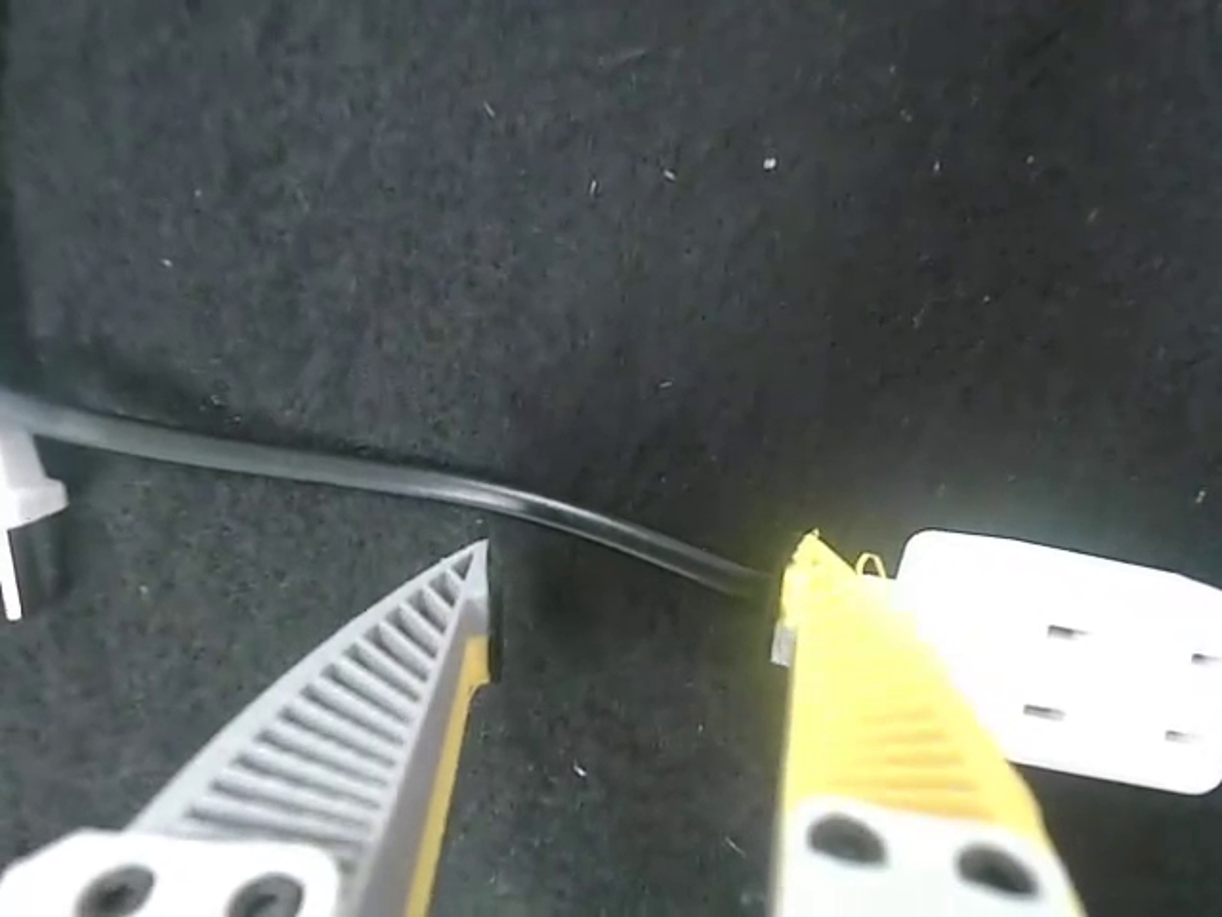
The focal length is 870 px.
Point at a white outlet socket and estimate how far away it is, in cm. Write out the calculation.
Position in the image: (1070, 660)
Endpoints: (1042, 769), (1081, 554)
Apparent size = √((1081 - 1042)² + (769 - 554)²) = 219 px
Actual size ≈ 3.1 cm
Depth = focal length × actual size / apparent size = 870 × 3.1 / 219 = 12.3 cm
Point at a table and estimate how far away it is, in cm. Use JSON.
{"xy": [669, 230], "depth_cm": 13.0}
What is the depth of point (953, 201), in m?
0.131
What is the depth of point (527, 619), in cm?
13.7
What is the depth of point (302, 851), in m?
0.072
